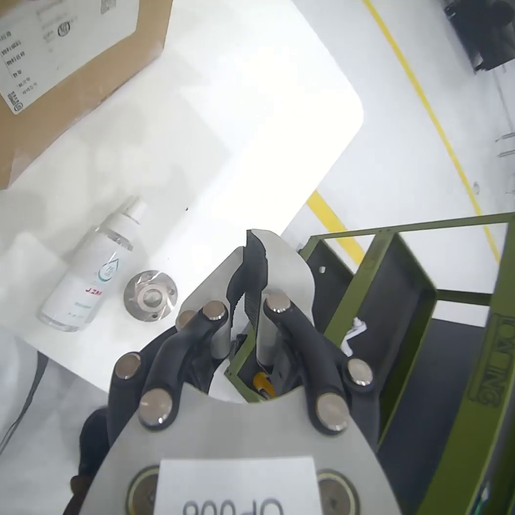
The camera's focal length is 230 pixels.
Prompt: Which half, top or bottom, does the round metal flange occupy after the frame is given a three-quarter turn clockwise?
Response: Bottom.

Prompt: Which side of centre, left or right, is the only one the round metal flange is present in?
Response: Left.

